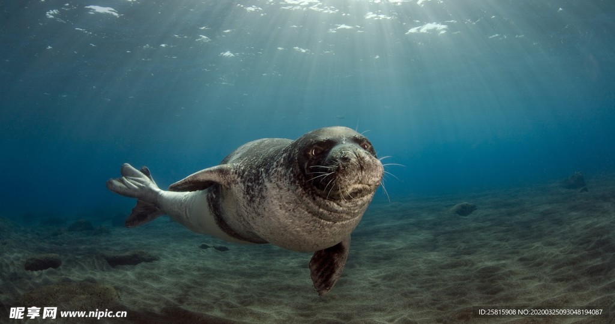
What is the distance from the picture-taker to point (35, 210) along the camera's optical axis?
3094 cm

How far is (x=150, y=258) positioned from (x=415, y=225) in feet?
30.2

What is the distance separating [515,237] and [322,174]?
765 cm

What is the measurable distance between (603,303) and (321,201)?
12.6 ft

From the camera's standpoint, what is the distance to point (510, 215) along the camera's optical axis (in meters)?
10.9

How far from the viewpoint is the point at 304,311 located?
431 centimetres

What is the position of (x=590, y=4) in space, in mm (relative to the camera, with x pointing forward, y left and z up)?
(19344, -18446, 10269)

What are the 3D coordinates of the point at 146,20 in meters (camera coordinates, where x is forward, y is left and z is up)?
(17.30, 9.36, 8.27)

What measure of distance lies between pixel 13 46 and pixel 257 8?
15.6m

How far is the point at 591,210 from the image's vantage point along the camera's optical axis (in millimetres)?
8781

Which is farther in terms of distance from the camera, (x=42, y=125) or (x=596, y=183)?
(x=42, y=125)

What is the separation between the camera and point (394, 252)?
25.2 feet

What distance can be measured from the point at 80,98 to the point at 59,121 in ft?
52.1

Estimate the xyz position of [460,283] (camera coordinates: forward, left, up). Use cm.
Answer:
(498, -258, -204)

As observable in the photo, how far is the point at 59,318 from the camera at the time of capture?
3.77 metres

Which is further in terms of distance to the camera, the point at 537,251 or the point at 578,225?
the point at 578,225

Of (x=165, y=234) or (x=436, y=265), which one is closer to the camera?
(x=436, y=265)

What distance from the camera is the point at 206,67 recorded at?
26.2 metres

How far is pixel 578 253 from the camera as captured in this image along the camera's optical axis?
17.7 ft

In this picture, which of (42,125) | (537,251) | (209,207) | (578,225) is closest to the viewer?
(209,207)

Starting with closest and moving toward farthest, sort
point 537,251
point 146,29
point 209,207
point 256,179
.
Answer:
point 256,179 < point 209,207 < point 537,251 < point 146,29

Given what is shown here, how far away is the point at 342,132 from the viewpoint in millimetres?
2713

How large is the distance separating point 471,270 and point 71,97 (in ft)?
127
